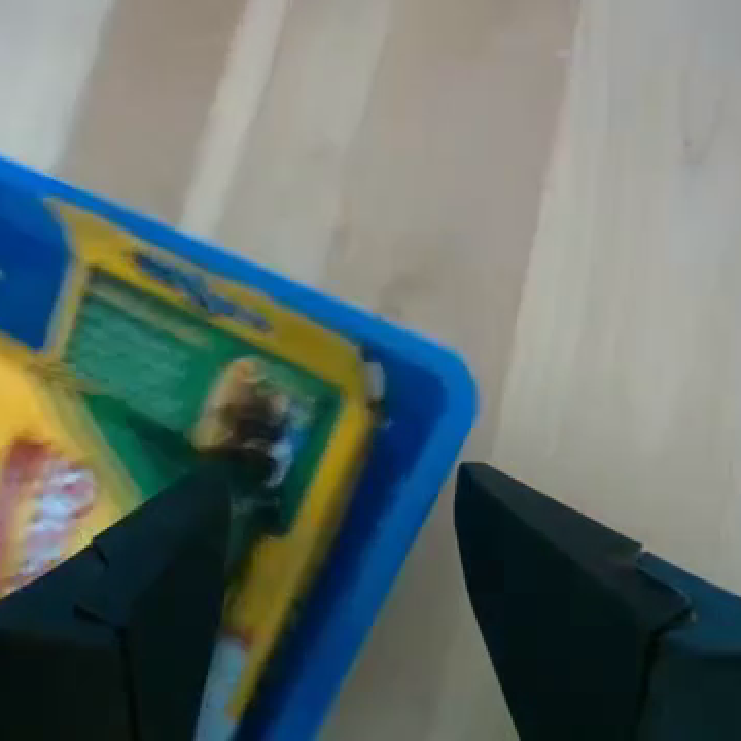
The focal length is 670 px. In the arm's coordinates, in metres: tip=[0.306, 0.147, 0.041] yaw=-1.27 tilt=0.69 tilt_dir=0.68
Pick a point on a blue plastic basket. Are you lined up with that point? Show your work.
Blue plastic basket: at (427, 392)
Where the gripper would land, going straight down: (350, 497)
Gap right in the picture: about 0.016 m
Gap up in the picture: about 0.014 m
Picture right, in the arm's axes = (cos(yaw), sin(yaw)) = (cos(-1.27), sin(-1.27)) = (0.296, -0.955)
Picture up, in the arm's axes = (-sin(yaw), cos(yaw)) = (0.955, 0.296)
Move = gap right * picture right + gap up * picture up = 0.016 * (0.296, -0.955) + 0.014 * (0.955, 0.296) = (0.018, -0.011) m
Target = tip + move = (0.306, 0.147) + (0.018, -0.011) = (0.324, 0.136) m
Distance to move = sqrt(0.018^2 + (-0.011)^2) = 0.021 m
Lined up (within 0.02 m)? 0.021 >= 0.02, so no
